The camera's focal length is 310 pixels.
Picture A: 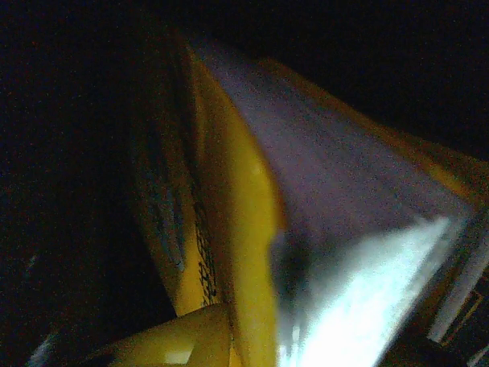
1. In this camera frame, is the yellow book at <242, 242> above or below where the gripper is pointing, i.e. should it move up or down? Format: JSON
{"value": "up"}
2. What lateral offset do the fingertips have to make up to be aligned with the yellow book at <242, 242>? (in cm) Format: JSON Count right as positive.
{"right_cm": -0.5}
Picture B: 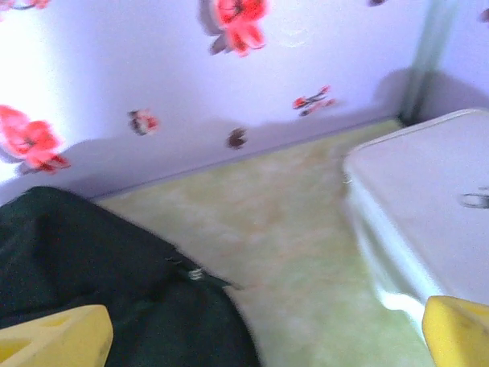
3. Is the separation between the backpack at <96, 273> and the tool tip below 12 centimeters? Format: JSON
{"value": false}
